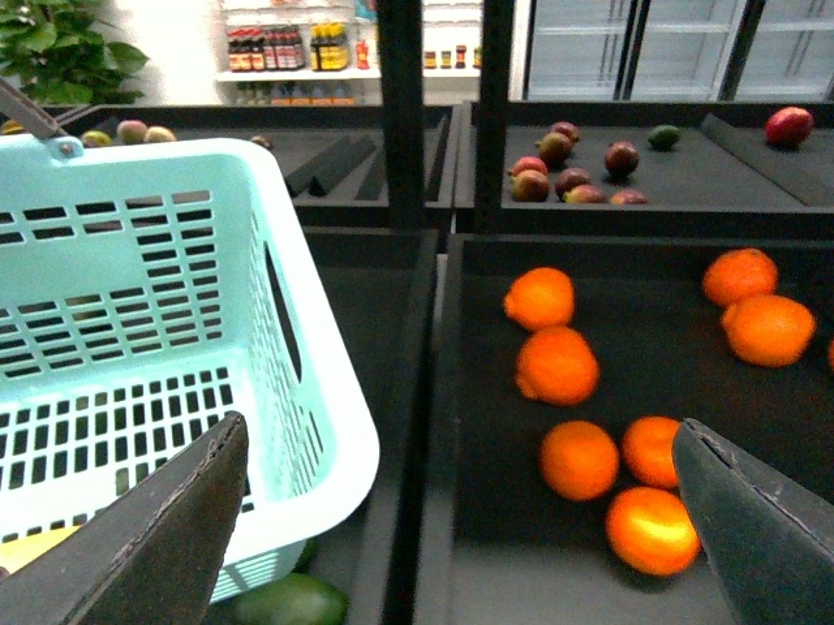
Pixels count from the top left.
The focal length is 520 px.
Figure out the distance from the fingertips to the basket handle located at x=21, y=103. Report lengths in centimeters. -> 33.3 cm
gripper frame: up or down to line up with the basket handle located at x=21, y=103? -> up
